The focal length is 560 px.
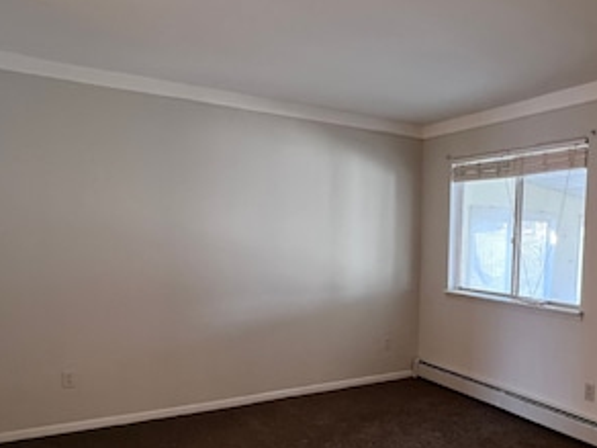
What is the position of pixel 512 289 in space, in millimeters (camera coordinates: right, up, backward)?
(1654, -499, -4074)

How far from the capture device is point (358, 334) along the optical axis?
4854 millimetres

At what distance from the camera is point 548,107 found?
370 centimetres

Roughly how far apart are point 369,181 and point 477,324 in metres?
1.54

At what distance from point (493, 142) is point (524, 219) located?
2.18ft

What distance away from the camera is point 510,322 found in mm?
4011

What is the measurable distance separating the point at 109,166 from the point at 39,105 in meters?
0.49

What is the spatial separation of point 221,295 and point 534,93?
268cm

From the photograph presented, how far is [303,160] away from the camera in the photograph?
4.65 meters

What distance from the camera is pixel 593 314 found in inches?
129

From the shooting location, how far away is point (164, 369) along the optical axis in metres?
4.22

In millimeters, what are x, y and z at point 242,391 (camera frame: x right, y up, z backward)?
(-404, -1310, -4442)

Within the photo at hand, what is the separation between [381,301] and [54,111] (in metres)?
2.72

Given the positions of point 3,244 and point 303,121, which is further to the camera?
point 303,121

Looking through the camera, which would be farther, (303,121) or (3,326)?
(303,121)

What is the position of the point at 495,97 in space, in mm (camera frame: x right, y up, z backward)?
(1402, 898, -3871)

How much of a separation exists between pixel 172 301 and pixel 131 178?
869 millimetres

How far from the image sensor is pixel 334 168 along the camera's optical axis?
476 cm

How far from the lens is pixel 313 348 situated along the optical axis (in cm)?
469

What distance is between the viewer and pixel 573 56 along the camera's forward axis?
291 centimetres
